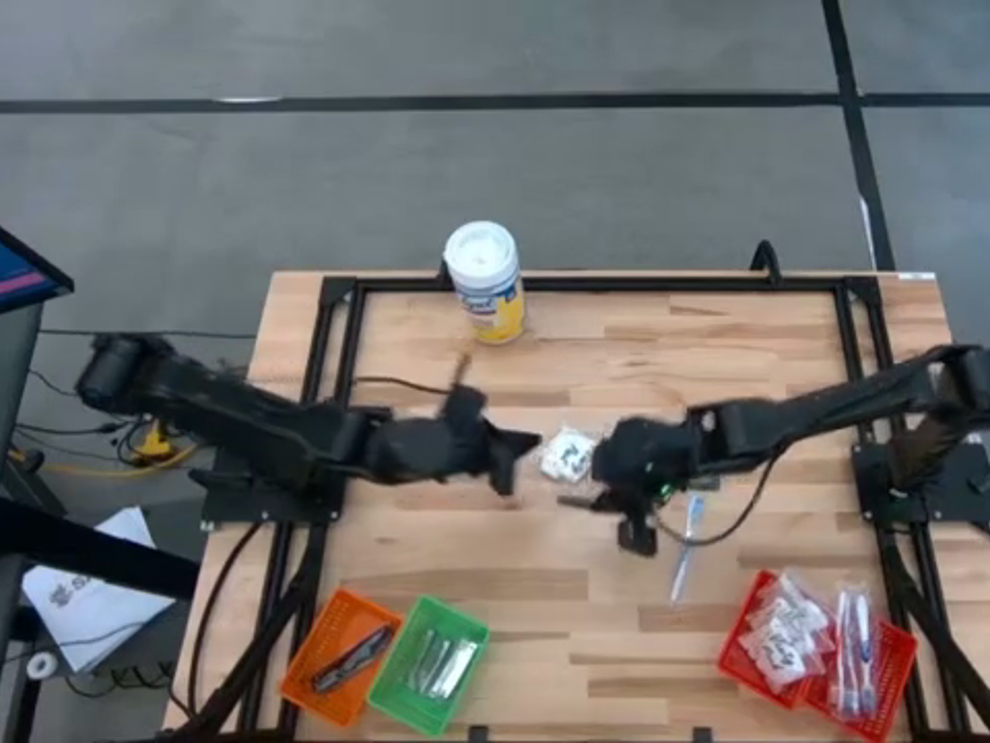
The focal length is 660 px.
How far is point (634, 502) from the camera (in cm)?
82.0
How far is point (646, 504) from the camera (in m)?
0.833
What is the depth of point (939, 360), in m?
0.710
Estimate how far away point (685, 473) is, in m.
0.770
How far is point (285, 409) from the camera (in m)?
0.724
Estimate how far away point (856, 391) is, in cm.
67.6
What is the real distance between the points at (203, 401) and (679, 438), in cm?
50.4
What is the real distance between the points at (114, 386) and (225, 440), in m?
0.154
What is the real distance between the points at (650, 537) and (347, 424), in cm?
37.8
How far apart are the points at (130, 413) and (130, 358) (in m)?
0.060
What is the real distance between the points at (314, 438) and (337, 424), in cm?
2.9
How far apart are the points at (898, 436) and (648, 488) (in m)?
0.370
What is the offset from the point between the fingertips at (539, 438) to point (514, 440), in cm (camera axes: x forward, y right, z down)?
-4.1, -2.9, -0.2
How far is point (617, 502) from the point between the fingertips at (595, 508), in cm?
7.6
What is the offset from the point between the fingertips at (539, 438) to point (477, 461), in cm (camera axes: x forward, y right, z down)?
-7.1, -7.1, 2.1
